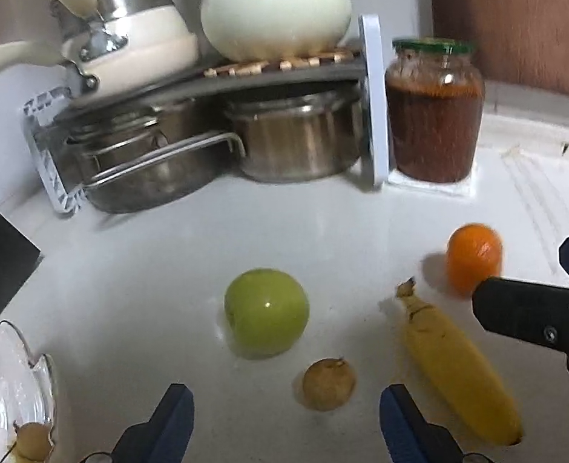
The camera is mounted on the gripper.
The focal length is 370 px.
- camera depth of the spot at (x=186, y=89): 0.33 m
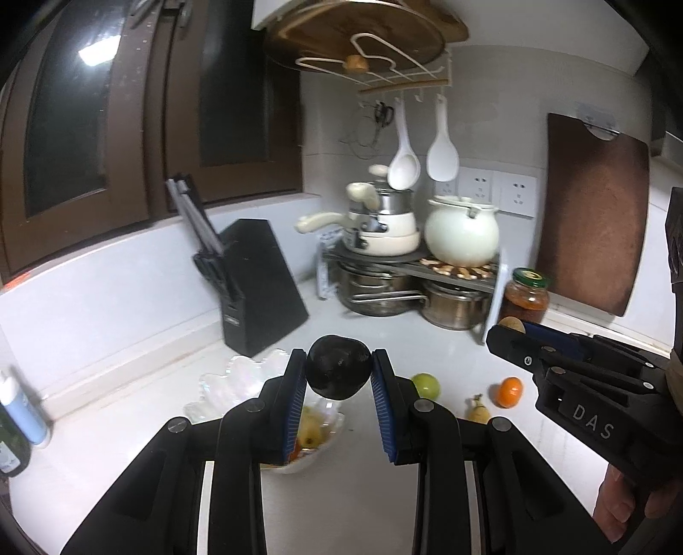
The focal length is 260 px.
- camera depth of the spot at (x=179, y=111): 0.35 m
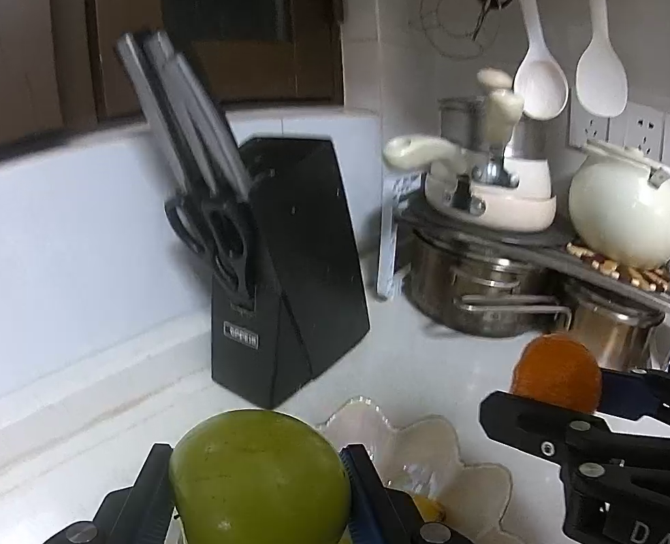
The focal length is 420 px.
- camera depth of the spot at (x=308, y=462): 0.08 m
